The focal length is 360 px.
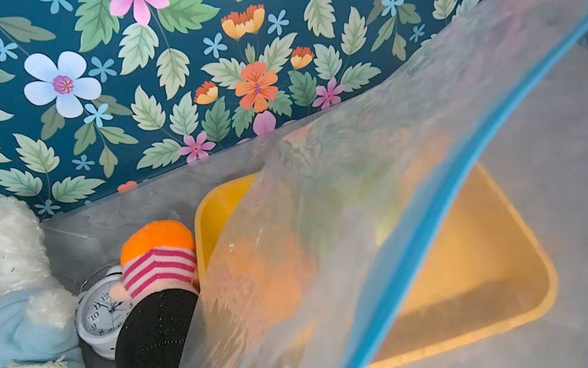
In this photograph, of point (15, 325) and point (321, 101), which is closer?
point (15, 325)

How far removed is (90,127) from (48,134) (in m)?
0.054

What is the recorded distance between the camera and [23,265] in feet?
1.286

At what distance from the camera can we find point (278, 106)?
60.9 centimetres

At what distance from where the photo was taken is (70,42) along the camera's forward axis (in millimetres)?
419

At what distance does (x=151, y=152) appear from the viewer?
1.851 ft

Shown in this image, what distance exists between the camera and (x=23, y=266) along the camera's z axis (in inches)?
15.44

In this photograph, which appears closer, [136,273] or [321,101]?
[136,273]

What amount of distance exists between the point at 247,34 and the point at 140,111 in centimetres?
18.4

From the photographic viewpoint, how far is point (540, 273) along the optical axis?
14.65 inches

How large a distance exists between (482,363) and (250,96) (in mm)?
448

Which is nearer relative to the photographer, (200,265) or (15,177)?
(200,265)

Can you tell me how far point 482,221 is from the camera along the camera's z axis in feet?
1.450

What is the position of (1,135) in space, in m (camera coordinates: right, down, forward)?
(-0.386, -0.060, 0.455)

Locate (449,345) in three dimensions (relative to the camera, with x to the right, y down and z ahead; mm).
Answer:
(160, 157, 378)

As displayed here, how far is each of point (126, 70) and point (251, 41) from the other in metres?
0.174

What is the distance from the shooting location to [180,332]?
0.347 metres

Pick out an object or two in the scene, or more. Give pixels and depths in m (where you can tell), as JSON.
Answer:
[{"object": "small alarm clock", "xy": [101, 313], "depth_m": 0.414}, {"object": "zipper bag", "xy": [473, 84]}, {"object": "striped doll", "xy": [157, 263], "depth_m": 0.384}]
